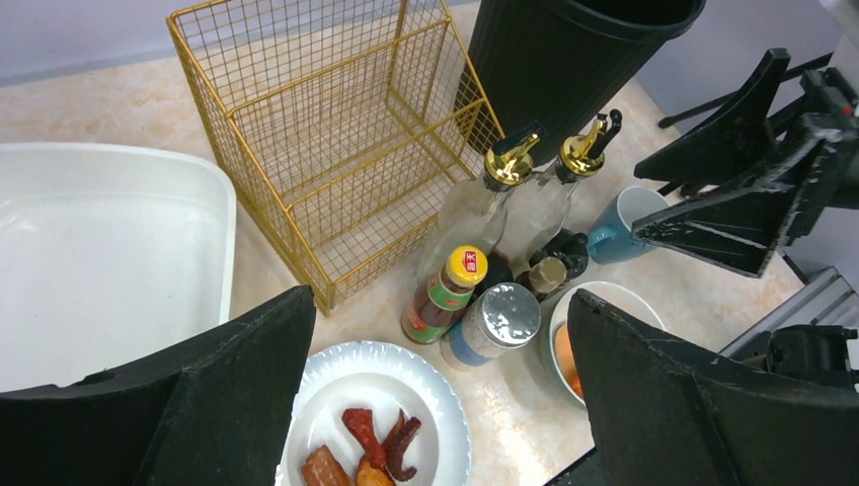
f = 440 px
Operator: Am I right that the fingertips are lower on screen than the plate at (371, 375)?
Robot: No.
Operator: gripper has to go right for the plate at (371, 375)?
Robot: no
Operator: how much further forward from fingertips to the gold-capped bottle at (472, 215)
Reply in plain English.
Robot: 17.0 cm or so.
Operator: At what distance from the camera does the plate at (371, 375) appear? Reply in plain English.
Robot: The camera is 45.5 cm from the plate at (371, 375).
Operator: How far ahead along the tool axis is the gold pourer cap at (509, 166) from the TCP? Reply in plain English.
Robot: 16.2 cm forward.
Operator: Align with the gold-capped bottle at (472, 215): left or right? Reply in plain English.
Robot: I'd say right.
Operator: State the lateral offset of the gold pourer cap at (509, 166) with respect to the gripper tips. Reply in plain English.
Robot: 5.1 cm to the right.
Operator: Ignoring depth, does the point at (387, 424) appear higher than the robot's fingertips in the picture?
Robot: No.
